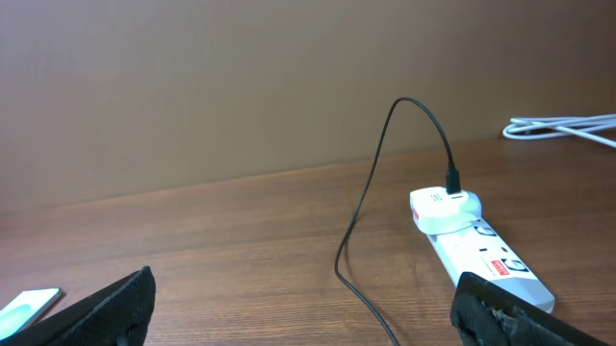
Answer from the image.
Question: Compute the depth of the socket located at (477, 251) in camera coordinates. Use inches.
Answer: 12.1 inches

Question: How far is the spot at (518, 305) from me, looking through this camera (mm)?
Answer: 70 millimetres

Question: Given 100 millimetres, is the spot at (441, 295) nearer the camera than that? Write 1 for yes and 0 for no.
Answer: 0

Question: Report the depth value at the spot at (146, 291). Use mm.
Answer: 91 millimetres

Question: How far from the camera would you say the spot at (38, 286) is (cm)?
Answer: 44.7 centimetres

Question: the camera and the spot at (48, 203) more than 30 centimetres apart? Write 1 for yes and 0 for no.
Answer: 1

